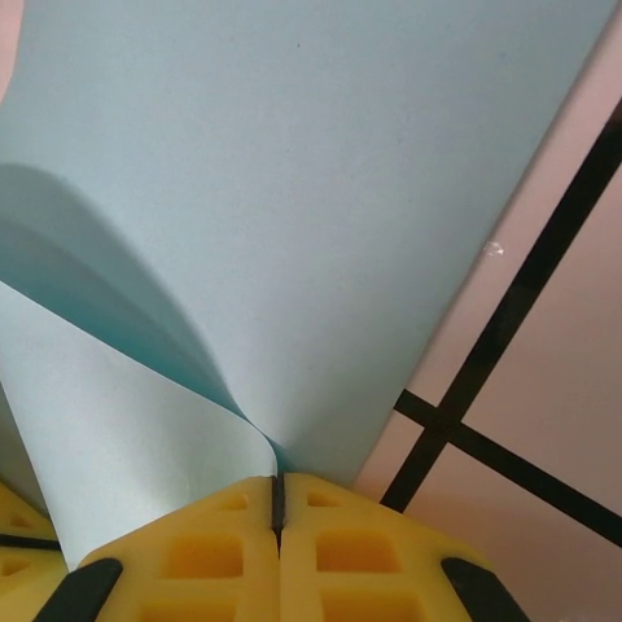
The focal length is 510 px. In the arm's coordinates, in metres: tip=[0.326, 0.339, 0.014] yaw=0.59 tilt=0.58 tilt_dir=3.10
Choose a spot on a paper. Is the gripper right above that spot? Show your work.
Paper: at (223, 210)
Going straight down, the gripper lands at: (287, 497)
Gap right in the image ≈ -0.010 m
Gap up in the image ≈ 0.053 m
Image right, in the arm's axes = (cos(yaw), sin(yaw)) = (cos(0.59), sin(0.59)) = (0.831, 0.556)
Image up, in the arm's axes = (-sin(yaw), cos(yaw)) = (-0.556, 0.831)
Move = gap right · image right + gap up · image up = -0.010 · (0.831, 0.556) + 0.053 · (-0.556, 0.831) = (-0.038, 0.038) m
Goal = tip + move = (0.326, 0.339) + (-0.038, 0.038) = (0.288, 0.377) m
Distance to move = √((-0.038)² + 0.038²) = 0.054 m
Lined up (within 0.02 m)? 0.054 ≥ 0.02, so no
